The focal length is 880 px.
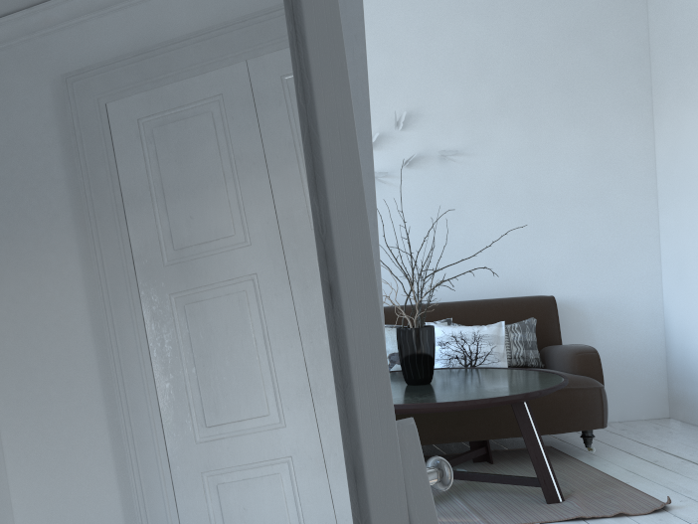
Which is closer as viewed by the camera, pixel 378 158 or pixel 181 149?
pixel 181 149

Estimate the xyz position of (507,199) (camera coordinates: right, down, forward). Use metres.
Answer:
(0.97, -0.38, 5.55)

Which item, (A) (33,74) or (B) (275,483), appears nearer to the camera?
(A) (33,74)

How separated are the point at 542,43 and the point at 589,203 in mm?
1026

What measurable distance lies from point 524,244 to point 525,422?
1942 millimetres

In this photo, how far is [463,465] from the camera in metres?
4.58

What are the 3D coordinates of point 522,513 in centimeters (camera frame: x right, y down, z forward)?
(71, 103, 362)

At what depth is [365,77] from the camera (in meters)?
1.30

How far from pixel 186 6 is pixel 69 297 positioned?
23 centimetres

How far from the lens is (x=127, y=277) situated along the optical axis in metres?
0.55

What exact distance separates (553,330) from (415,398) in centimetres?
187

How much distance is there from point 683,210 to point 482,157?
1.21m

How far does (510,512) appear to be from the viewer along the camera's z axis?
3643 mm

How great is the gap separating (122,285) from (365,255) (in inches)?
8.1

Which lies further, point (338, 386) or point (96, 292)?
point (338, 386)

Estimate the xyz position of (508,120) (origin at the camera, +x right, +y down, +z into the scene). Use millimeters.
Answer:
(976, -863, 5564)

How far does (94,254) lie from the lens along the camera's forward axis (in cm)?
54

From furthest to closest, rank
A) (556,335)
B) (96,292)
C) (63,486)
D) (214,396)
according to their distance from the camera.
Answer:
(556,335), (214,396), (96,292), (63,486)

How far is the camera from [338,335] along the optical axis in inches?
26.1

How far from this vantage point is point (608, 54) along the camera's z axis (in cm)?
567

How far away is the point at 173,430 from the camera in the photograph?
56 centimetres

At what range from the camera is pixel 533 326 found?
203 inches

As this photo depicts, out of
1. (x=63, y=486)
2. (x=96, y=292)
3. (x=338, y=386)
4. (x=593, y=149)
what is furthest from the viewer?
(x=593, y=149)
